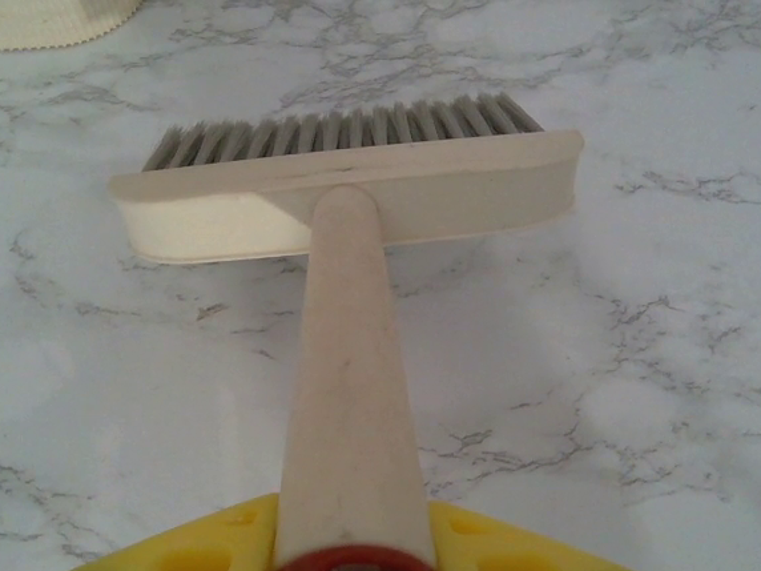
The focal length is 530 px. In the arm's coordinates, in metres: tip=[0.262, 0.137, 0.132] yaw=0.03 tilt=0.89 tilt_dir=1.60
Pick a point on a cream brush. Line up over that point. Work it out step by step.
Cream brush: pixel (350, 200)
Where the gripper would land: (358, 526)
Gap right in the image ~ -0.003 m
Gap up in the image ~ 0.090 m
Image right, in the arm's axes = (cos(yaw), sin(yaw)) = (cos(0.03), sin(0.03)) = (1.000, 0.030)
Image up, in the arm's axes = (-sin(yaw), cos(yaw)) = (-0.030, 1.000)
Move = gap right * image right + gap up * image up = -0.003 * (1.000, 0.030) + 0.090 * (-0.030, 1.000) = (-0.006, 0.090) m
Target = tip + move = (0.262, 0.137) + (-0.006, 0.090) = (0.256, 0.227) m
Distance to move = sqrt((-0.006)**2 + 0.090**2) = 0.090 m
Lined up before the move (within 0.02 m)? 0.090 >= 0.02, so no
